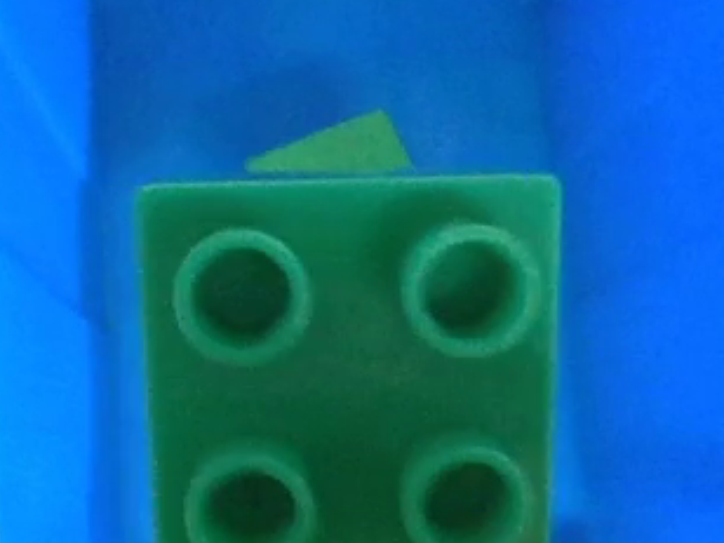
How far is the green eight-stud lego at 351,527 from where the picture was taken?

around 73 mm

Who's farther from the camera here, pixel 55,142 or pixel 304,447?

pixel 55,142

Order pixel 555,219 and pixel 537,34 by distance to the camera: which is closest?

pixel 555,219

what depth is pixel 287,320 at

around 70 mm

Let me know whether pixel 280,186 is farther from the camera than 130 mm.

no

